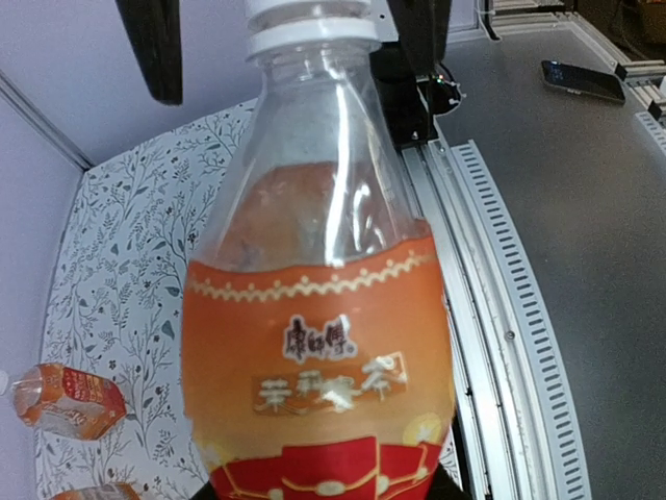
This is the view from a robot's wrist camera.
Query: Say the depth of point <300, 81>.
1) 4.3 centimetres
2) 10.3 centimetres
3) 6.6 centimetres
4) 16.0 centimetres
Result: 3)
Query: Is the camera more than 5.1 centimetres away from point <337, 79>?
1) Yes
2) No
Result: 1)
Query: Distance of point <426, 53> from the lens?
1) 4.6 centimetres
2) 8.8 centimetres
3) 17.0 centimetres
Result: 2)
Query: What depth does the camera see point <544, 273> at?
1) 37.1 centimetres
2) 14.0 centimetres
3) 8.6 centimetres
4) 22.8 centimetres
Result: 1)
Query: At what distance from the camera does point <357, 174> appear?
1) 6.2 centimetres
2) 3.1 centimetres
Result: 1)
